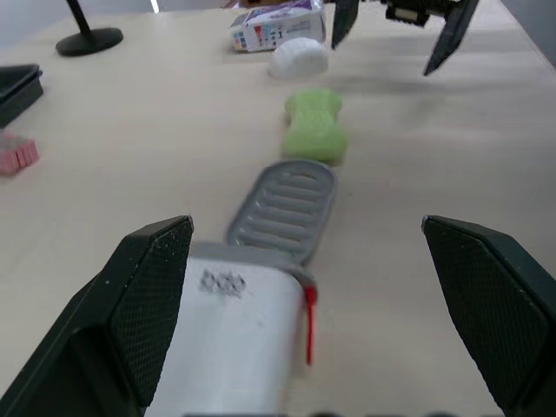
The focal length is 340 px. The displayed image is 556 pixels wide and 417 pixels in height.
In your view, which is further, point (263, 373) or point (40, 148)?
point (40, 148)

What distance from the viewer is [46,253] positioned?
22.6cm

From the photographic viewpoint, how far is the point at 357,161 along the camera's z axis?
0.273 m

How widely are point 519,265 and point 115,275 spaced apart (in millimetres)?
79

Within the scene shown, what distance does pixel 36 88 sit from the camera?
398 mm

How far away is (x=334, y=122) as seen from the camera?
285 millimetres

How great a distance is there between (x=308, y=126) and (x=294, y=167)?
42mm

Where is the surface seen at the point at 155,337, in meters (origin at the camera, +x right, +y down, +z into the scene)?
(-0.026, 0.028, 0.073)

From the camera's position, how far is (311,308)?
17.2 cm

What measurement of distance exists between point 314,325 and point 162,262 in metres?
0.115

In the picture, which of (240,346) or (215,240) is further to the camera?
(215,240)

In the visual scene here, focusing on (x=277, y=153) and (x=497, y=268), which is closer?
(x=497, y=268)

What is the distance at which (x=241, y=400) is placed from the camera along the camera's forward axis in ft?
0.398

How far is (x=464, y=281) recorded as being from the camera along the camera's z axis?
81mm

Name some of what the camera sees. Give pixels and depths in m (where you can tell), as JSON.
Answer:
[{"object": "white soap case", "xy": [229, 334]}, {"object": "grey ribbed tray", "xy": [286, 205], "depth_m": 0.233}]

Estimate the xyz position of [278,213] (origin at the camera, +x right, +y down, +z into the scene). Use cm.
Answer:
(0.0, 0.3, 22.8)

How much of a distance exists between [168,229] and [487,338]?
3.00 inches

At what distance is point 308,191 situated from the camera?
0.240m
